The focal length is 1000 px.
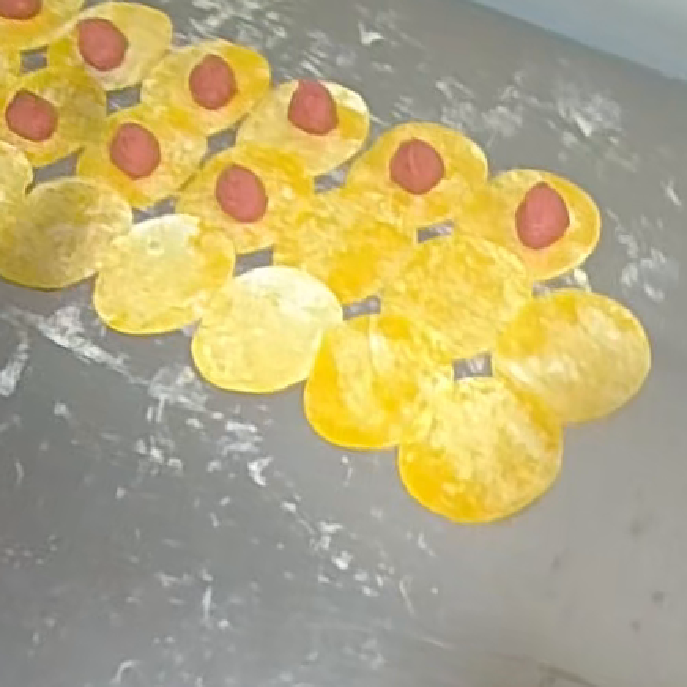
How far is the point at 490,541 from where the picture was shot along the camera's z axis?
53.5cm

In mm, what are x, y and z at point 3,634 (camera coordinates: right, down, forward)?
(-179, 153, 534)

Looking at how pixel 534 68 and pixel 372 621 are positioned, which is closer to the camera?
pixel 372 621

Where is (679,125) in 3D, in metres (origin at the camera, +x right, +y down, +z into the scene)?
(0.227, -0.147, 0.668)

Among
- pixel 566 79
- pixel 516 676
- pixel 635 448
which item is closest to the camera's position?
pixel 516 676

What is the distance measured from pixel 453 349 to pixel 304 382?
90 millimetres

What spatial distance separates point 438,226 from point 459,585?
0.231m

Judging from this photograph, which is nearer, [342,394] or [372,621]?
[372,621]

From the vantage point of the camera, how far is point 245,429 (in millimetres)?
580

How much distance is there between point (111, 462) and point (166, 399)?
0.048 meters

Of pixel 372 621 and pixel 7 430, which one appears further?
pixel 7 430

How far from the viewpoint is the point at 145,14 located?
0.744 meters

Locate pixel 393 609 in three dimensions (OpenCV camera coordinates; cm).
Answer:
(2.6, 13.9, 52.3)

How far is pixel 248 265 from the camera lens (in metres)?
0.632

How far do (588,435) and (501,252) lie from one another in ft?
0.436

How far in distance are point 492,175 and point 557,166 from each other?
43 mm

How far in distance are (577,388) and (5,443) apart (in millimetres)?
333

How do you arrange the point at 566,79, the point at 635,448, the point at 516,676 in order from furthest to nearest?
the point at 566,79, the point at 635,448, the point at 516,676

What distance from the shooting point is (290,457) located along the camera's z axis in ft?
1.866

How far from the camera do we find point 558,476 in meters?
0.550

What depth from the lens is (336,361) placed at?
0.597m

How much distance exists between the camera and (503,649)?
508mm

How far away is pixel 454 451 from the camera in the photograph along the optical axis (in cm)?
56.2
